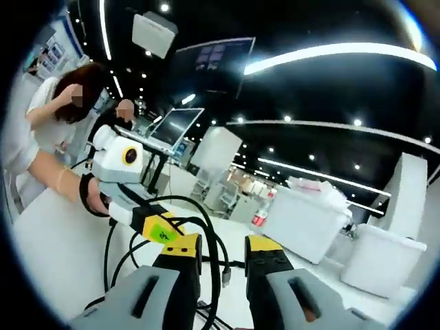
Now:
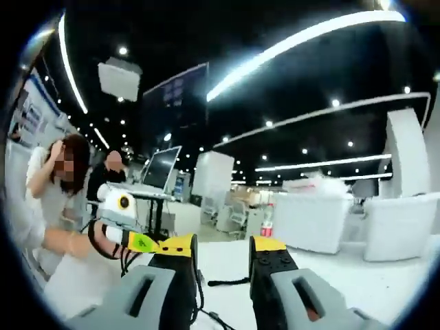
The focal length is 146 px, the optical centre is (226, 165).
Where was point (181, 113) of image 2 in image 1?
[213, 78]
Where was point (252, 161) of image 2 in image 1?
[258, 150]
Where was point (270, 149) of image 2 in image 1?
[280, 144]
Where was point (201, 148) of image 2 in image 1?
[214, 122]
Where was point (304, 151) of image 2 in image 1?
[311, 157]
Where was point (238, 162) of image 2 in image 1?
[244, 146]
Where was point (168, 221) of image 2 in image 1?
[161, 181]
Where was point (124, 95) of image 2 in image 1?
[153, 50]
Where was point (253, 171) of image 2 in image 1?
[255, 159]
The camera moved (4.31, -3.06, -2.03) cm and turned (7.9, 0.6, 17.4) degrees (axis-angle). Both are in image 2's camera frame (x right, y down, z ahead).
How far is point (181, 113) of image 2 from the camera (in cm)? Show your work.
Match in image 1: (213, 78)
Lens distortion: too large to triangulate
Depth ≈ 69.1 cm
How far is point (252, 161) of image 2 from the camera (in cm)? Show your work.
Match in image 1: (258, 150)
Lens distortion: small
Corrected for the turn = (258, 150) rotated by (-7.9, -0.6, -17.4) degrees = (253, 161)
Parallax in x = 253 - 252 = 1 px, too small to triangulate
Depth ≈ 575.7 cm
